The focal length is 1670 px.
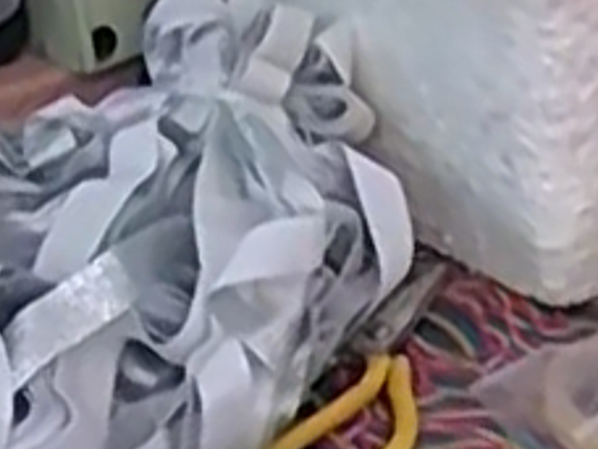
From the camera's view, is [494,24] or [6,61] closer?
[494,24]

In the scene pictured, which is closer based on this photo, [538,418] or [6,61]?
[538,418]

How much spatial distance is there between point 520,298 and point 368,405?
11.4 centimetres

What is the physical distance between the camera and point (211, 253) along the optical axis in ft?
2.332

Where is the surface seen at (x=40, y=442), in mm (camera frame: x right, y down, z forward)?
(-98, 82, 635)

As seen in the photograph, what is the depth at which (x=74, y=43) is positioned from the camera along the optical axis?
1.047 m

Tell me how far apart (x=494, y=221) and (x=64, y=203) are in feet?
0.693

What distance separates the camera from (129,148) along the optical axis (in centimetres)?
80.6

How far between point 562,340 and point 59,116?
26.7 cm

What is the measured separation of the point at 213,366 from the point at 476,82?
0.211 m

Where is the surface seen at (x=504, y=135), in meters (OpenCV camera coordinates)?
(0.097, -0.042, 0.786)

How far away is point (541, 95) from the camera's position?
0.764 metres

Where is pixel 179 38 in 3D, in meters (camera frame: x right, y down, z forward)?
(-0.061, -0.095, 0.849)

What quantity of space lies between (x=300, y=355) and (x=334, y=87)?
203 millimetres

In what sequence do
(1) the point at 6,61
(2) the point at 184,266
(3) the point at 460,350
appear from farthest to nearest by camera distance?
(1) the point at 6,61
(3) the point at 460,350
(2) the point at 184,266

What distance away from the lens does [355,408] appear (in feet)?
2.444

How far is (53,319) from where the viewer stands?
676 mm

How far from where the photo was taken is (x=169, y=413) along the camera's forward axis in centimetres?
66.5

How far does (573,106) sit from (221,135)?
0.176m

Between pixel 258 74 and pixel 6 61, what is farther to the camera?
pixel 6 61

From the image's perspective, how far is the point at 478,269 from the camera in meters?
0.851

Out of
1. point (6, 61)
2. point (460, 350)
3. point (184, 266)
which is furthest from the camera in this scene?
point (6, 61)

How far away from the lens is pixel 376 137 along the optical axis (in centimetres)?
86.2
